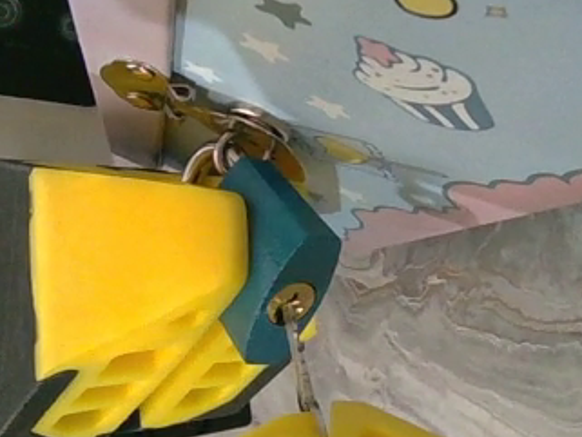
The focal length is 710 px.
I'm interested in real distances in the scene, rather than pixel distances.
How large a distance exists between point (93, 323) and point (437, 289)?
15.1 centimetres

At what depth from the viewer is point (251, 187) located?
4.50 inches

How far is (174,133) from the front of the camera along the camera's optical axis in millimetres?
141

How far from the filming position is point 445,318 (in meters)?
0.23

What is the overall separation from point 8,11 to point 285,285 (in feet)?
0.35

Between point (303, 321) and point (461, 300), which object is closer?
point (303, 321)

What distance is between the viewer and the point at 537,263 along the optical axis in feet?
0.63

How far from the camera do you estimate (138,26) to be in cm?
10.3

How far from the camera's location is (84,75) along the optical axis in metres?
0.18

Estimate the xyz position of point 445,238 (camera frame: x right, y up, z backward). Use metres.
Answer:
(0.052, -0.006, -0.237)

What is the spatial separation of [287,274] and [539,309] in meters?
0.11

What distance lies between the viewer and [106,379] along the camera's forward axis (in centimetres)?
12.2

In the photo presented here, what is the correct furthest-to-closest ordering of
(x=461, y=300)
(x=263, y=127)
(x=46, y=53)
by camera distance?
(x=461, y=300) → (x=46, y=53) → (x=263, y=127)

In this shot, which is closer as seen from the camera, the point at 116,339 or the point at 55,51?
the point at 116,339

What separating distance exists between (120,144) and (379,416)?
0.304 ft

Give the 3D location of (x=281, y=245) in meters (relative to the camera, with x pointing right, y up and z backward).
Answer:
(-0.001, -0.004, -0.107)

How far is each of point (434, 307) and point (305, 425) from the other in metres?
0.16

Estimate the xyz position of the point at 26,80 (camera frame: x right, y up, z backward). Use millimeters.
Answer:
(-65, 34, -175)

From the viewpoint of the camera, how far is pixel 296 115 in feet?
0.38

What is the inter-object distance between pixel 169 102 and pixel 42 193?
0.03m

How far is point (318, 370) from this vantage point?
32.8 cm

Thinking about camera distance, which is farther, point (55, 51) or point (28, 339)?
point (55, 51)

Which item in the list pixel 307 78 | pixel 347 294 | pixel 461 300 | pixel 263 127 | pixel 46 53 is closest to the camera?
pixel 307 78
